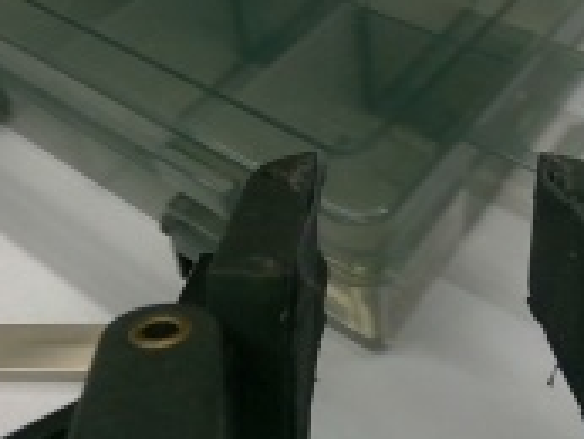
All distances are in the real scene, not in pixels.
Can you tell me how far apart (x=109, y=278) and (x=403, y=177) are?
3.62 inches

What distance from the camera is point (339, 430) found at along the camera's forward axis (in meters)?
0.163

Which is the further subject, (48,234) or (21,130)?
(21,130)

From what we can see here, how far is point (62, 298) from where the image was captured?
7.61 inches

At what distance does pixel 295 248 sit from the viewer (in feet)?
0.252

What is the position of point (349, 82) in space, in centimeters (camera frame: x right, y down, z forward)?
(1.5, -3.5, 18.7)

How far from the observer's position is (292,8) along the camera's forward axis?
0.675ft

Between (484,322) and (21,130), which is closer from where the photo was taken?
(484,322)

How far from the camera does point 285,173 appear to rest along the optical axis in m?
0.095

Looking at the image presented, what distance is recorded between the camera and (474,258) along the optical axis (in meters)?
0.184

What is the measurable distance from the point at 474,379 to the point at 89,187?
120 mm

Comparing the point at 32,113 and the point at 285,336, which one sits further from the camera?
the point at 32,113

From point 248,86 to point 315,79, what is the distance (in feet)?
0.074

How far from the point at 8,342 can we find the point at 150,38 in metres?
0.085

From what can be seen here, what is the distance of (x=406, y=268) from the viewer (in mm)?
151

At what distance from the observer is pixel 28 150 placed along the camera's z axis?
22.8 cm

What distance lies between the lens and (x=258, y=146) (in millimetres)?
147

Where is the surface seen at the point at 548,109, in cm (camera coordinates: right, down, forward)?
(6.1, -2.6, 16.8)

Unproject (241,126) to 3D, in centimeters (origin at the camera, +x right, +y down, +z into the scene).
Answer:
(-1.0, -1.9, 15.2)

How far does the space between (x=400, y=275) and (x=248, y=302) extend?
7.9cm

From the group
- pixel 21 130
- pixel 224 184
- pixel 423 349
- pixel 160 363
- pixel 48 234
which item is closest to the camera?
pixel 160 363

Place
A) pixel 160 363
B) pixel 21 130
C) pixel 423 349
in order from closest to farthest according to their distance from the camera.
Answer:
1. pixel 160 363
2. pixel 423 349
3. pixel 21 130

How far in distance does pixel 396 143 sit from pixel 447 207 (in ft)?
0.072
